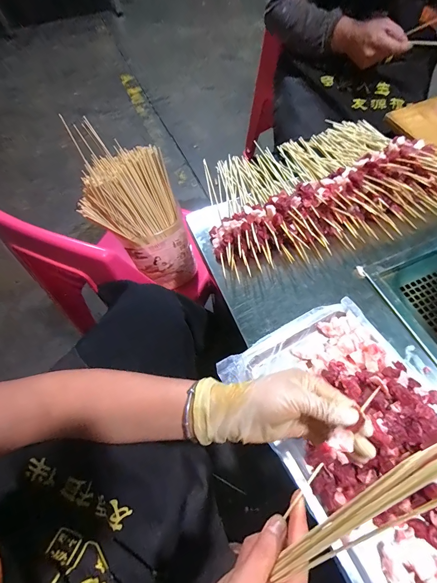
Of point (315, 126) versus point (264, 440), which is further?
point (315, 126)

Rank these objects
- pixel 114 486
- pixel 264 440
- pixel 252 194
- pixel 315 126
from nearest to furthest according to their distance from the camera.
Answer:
1. pixel 264 440
2. pixel 114 486
3. pixel 252 194
4. pixel 315 126

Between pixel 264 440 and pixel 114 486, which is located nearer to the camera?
pixel 264 440

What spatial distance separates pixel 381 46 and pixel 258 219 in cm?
59.9

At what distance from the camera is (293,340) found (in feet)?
1.387

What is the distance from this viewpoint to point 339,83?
75.6cm

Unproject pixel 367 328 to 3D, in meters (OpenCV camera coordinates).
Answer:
(0.213, 0.053, 0.421)

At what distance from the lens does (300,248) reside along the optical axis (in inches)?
19.47

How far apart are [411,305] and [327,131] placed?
0.435 meters

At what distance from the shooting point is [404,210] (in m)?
0.521

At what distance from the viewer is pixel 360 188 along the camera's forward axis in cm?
50.7

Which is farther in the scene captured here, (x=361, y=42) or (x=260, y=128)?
(x=260, y=128)

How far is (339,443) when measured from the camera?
26.0 centimetres

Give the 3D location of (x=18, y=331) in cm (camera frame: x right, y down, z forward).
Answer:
(-75.4, 15.1, 111.2)

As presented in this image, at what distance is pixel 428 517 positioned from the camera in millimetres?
322

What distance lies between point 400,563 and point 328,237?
0.432m

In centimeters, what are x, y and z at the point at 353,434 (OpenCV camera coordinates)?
(11.9, 12.6, 26.0)

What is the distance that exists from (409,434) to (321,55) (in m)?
0.853

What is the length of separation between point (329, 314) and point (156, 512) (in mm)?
377

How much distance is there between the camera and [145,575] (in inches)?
14.58

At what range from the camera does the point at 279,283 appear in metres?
0.483

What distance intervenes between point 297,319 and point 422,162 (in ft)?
1.136

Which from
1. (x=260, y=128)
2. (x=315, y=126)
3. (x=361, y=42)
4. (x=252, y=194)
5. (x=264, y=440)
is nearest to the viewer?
(x=264, y=440)
